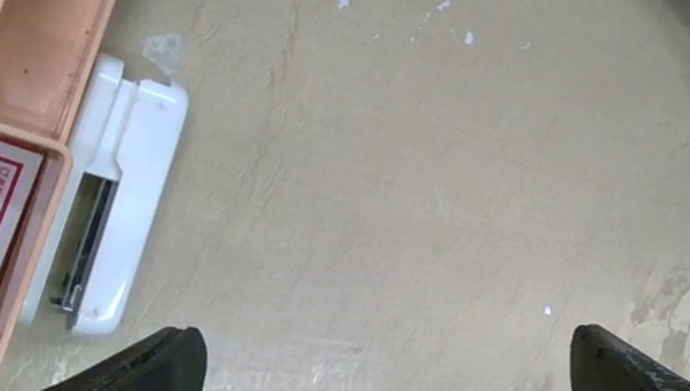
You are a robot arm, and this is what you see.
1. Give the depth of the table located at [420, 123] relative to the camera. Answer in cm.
The camera is 35.0 cm from the table located at [420, 123].
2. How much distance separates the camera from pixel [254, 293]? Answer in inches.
The camera is 12.8 in from pixel [254, 293].
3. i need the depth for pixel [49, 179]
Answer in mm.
About 253 mm.
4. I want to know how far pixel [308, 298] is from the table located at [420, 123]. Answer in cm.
Close to 10.4 cm.
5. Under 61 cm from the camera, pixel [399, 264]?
yep
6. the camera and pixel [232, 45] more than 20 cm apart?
yep
